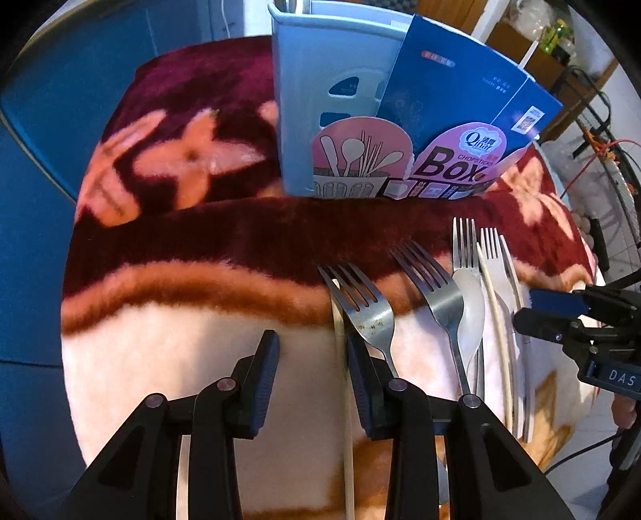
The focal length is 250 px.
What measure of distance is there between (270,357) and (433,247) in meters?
0.117

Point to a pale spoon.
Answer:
(473,312)

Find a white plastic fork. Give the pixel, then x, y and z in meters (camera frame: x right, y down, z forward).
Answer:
(495, 256), at (0.133, -0.013, 0.147)

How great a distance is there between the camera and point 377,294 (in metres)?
0.124

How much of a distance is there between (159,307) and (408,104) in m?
0.160

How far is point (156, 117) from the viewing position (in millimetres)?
158

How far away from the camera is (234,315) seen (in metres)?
0.122

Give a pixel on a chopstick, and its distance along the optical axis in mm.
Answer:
(341, 320), 127 mm

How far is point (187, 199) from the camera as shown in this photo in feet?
0.519

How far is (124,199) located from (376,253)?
194 millimetres

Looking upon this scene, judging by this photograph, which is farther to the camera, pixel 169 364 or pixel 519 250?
pixel 519 250

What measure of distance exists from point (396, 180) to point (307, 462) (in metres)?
0.166

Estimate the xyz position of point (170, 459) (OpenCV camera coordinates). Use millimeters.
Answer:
(-44, 57, 49)

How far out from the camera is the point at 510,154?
0.109 m

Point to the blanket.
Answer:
[180, 248]

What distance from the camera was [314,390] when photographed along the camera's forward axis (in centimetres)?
11.6

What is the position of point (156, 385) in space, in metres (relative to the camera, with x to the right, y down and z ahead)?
(-0.087, 0.062, 0.106)

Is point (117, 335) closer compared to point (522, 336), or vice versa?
point (117, 335)

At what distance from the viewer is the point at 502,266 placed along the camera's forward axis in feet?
0.483

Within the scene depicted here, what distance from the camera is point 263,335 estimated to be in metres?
0.114

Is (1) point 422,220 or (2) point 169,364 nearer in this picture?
(2) point 169,364
